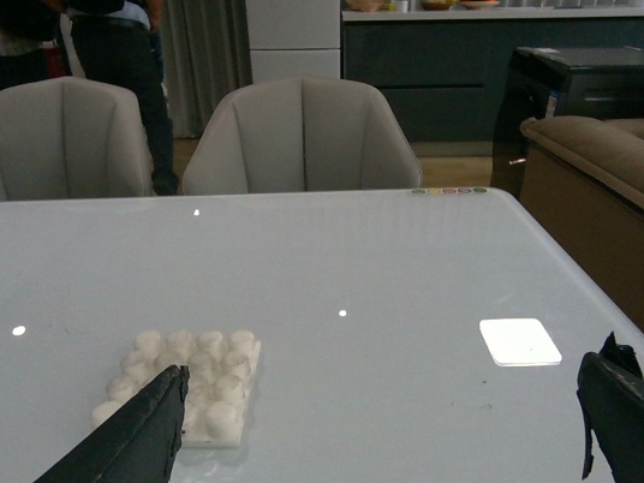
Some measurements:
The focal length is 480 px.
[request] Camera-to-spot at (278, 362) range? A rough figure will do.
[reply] 19 inches.
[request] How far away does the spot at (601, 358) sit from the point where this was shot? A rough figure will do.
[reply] 4 inches.
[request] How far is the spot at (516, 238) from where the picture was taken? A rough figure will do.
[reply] 28 inches.
